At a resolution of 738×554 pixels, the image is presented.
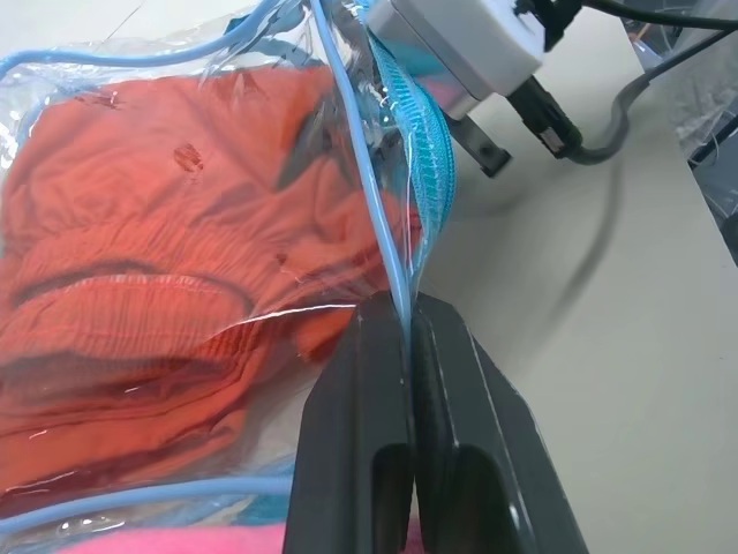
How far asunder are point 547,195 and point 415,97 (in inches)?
5.09

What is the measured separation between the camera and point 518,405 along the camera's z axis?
0.06 metres

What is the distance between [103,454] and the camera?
0.14 m

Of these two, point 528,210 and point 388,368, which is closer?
point 388,368

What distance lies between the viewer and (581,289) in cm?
19.7

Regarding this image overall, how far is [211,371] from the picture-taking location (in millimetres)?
136

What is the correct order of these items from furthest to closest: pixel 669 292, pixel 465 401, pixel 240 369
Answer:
pixel 669 292 → pixel 240 369 → pixel 465 401

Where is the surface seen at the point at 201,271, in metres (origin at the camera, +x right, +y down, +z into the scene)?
(-0.054, -0.002, 0.147)

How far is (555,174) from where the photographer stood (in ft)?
0.75

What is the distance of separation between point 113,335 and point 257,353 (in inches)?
1.84

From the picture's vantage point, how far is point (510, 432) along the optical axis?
6.1cm

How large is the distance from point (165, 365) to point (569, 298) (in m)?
0.16

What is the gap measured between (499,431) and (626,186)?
20.6 cm

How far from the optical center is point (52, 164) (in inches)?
7.43

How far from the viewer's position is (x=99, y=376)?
0.459ft

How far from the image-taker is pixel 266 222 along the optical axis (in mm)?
162

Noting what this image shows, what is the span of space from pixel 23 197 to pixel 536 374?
21.8 centimetres

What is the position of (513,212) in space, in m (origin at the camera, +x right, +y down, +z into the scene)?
(0.070, -0.032, 0.220)

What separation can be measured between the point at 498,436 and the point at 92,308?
0.14m

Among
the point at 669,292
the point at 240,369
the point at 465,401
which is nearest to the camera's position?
the point at 465,401

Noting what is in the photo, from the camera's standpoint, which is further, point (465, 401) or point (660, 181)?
point (660, 181)

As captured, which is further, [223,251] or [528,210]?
[528,210]

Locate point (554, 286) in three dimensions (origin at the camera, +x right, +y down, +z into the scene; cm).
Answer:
(8.1, 0.3, 19.9)
